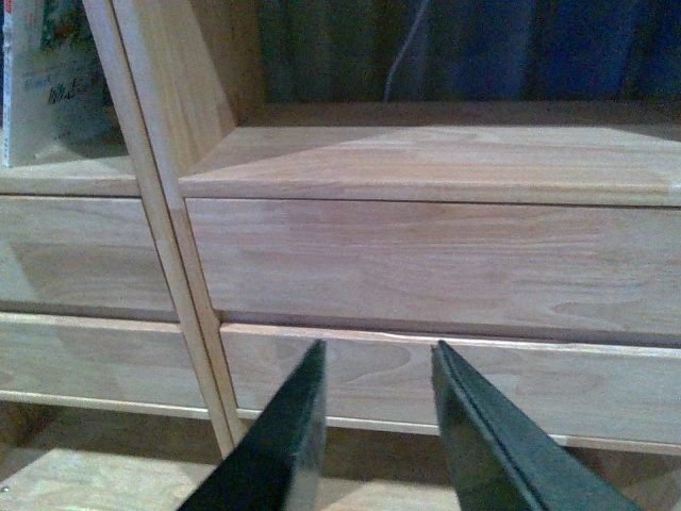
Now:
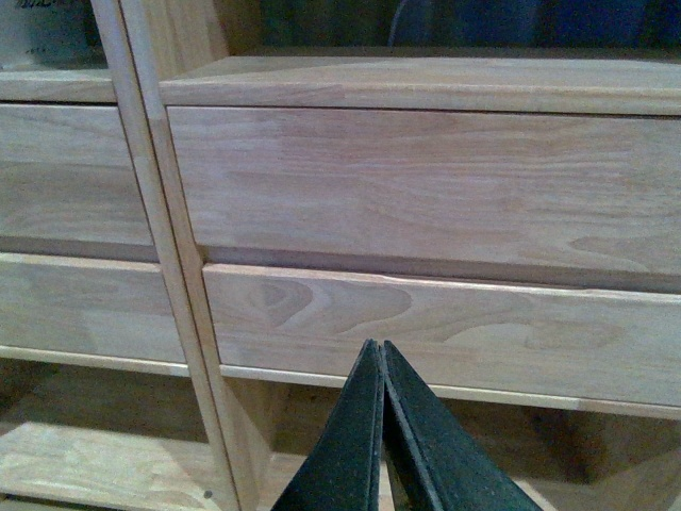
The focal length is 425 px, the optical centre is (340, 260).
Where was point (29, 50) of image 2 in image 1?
[57, 136]
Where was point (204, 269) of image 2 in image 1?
[221, 330]
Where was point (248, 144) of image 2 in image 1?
[259, 229]
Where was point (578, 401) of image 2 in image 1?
[566, 438]
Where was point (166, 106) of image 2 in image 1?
[184, 199]
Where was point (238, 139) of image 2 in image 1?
[250, 226]
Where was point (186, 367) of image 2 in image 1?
[206, 411]
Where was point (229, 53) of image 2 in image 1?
[237, 124]
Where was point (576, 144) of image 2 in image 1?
[553, 228]
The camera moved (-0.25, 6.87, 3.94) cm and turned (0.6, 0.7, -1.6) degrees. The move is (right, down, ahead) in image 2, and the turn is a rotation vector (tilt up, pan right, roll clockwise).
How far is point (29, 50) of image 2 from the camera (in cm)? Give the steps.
Match in image 1: (57, 136)
Lens distortion: small
With the camera's turn undone = (57, 136) rotated by (-0.6, -0.7, 1.6) degrees = (54, 132)
Shift in y = 132 - 50 = 82 px
Pixels from centre = 132 - 260 = -128 px
Depth = (focal length × move down - pixels from centre × move ahead) / shift = (425 × 6.87 - (-128) × 3.94) / 82 = (2919.75 - (-504.32)) / 82 = 3424.07 / 82 = 41.8 cm
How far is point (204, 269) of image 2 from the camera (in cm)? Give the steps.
Match in image 1: (221, 330)
Lens distortion: small
With the camera's turn undone = (221, 330) rotated by (-0.6, -0.7, 1.6) degrees = (213, 331)
Shift in y = 331 - 269 = 62 px
Pixels from centre = 331 - 260 = 71 px
Depth = (focal length × move down - pixels from centre × move ahead) / shift = (425 × 6.87 - 71 × 3.94) / 62 = (2919.75 - 279.74) / 62 = 2640.01 / 62 = 42.6 cm
